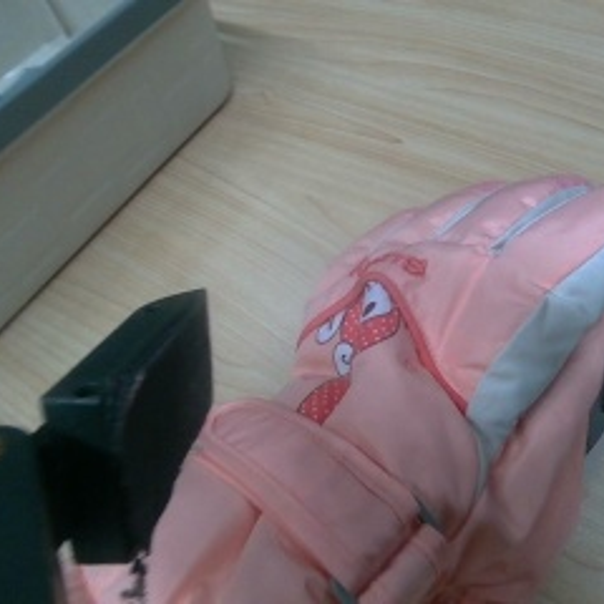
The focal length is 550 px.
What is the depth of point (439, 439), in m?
0.123
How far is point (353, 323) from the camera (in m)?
0.155
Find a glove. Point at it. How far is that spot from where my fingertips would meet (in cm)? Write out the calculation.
Where the fingertips would meet: at (397, 333), depth: about 11.2 cm
Glove: at (378, 486), depth: about 11.3 cm
Ahead = object depth - fingertip depth = 11.3 - 11.2 = 0.1 cm
Right of the fingertips: about -0.4 cm
Down from the fingertips: about 3.2 cm
Distance = sqrt(ahead^2 + right^2 + down^2) = sqrt(0.1^2 + (-0.4)^2 + 3.2^2) = 3.2 cm
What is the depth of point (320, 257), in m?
0.270
